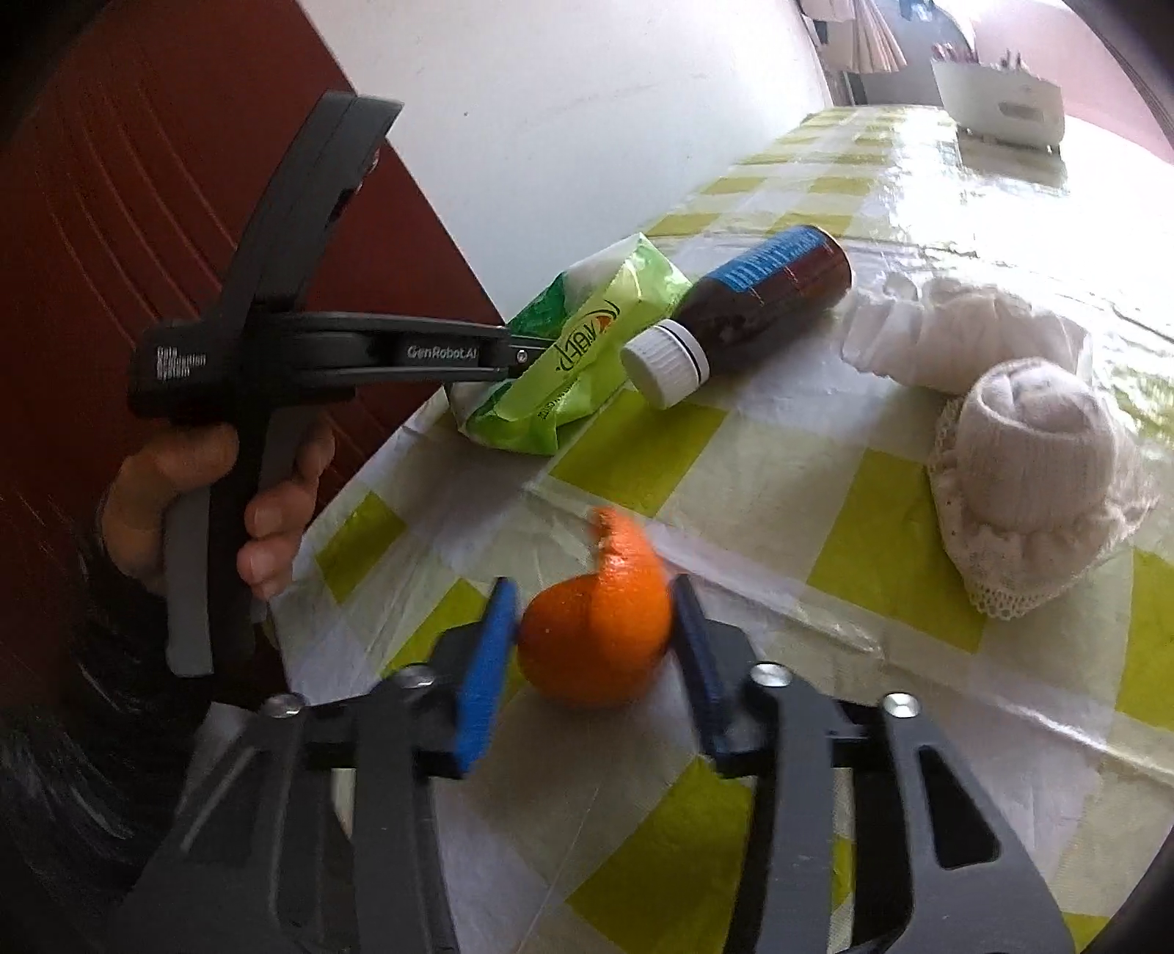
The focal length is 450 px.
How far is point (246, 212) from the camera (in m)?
0.189
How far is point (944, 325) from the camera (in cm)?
11.2
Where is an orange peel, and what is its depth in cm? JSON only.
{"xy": [596, 630], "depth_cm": 9.8}
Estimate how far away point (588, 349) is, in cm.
19.8
